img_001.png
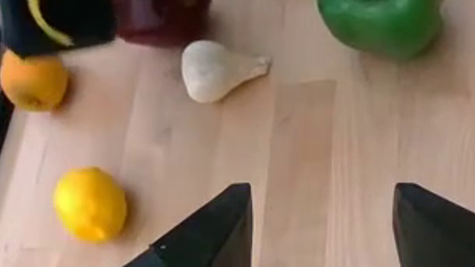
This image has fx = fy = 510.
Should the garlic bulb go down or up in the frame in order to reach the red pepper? up
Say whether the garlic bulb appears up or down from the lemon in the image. up
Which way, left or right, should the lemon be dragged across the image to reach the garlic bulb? right
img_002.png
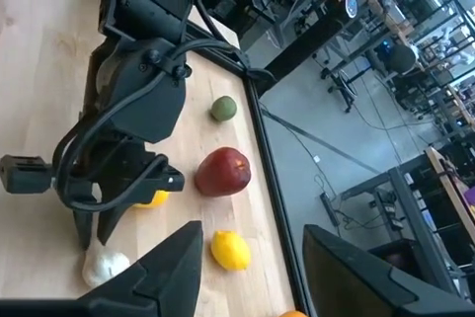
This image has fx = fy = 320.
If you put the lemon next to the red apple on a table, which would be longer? red apple
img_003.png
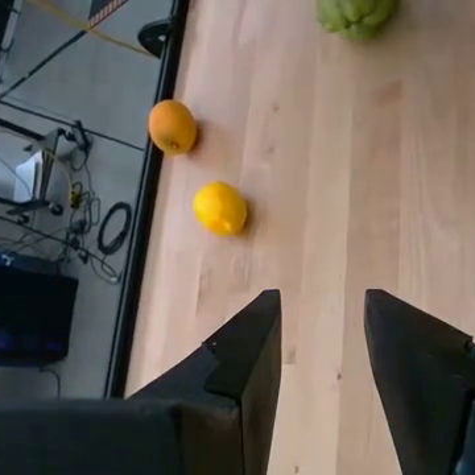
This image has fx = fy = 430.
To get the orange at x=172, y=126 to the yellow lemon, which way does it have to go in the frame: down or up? down
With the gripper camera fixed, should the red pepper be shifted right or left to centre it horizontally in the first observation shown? right
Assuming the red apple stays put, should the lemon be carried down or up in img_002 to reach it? up
